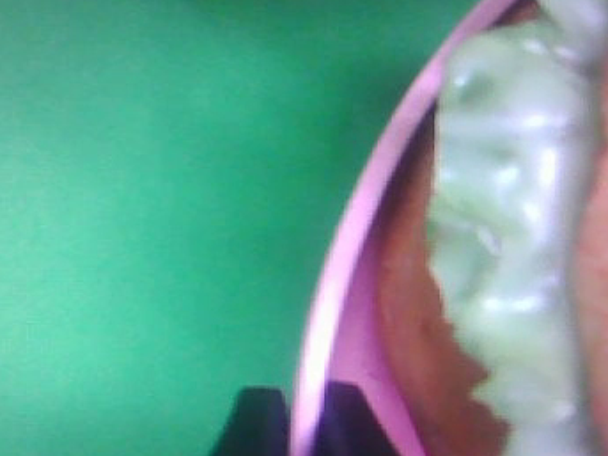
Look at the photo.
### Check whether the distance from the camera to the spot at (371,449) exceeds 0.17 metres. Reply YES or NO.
NO

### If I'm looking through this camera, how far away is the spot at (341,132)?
approx. 20 centimetres

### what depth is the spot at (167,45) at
approx. 18 centimetres

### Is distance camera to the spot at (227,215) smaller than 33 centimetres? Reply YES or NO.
YES

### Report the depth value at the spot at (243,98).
approx. 19 centimetres

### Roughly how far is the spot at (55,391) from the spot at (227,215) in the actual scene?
approx. 5 centimetres

